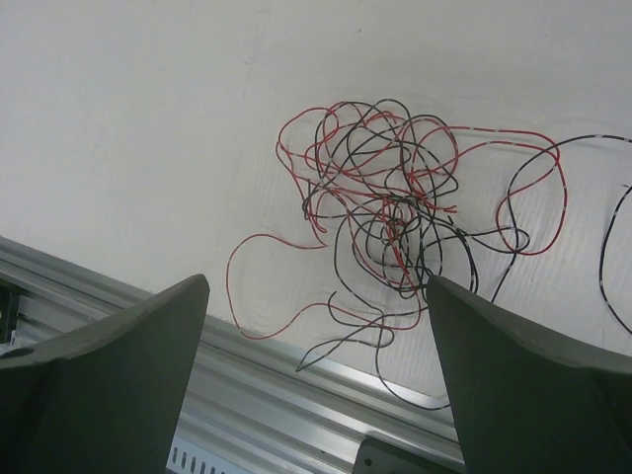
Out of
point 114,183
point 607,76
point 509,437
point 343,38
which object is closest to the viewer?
point 509,437

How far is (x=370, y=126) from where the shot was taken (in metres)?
0.294

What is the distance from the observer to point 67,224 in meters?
0.406

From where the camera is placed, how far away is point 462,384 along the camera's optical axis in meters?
0.112

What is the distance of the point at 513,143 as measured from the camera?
24.8 cm

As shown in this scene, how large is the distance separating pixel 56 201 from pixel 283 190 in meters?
0.266

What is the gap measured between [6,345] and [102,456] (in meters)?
0.482

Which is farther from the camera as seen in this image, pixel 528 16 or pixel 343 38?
pixel 343 38

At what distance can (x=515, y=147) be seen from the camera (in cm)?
26.3

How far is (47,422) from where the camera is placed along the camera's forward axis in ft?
0.209

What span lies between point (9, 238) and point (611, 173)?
1.897 feet

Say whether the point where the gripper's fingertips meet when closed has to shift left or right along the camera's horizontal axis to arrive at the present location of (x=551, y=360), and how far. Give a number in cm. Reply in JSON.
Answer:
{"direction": "right", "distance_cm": 4.5}

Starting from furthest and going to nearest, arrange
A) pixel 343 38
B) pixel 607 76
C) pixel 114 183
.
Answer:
pixel 114 183
pixel 343 38
pixel 607 76

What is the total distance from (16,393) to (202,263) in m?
0.302

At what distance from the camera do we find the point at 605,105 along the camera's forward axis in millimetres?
245

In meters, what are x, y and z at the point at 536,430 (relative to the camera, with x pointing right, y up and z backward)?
(0.043, -0.037, -0.075)

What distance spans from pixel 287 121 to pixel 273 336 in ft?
0.597

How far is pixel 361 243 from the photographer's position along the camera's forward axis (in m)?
0.302

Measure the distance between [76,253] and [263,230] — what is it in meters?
0.223

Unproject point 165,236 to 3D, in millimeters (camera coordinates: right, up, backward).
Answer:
(-144, 5, -365)

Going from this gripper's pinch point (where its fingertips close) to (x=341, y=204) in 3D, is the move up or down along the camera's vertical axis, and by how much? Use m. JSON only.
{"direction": "up", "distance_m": 0.047}

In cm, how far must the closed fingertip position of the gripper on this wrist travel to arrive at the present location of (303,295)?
17.5

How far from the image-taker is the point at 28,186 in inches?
16.60

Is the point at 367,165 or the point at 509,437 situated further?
the point at 367,165

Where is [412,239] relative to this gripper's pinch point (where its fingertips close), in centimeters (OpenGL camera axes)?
(7.3, 2.0, -13.9)

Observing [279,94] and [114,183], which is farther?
[114,183]

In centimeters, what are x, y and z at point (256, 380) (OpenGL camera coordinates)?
(-5.5, -12.4, -34.4)
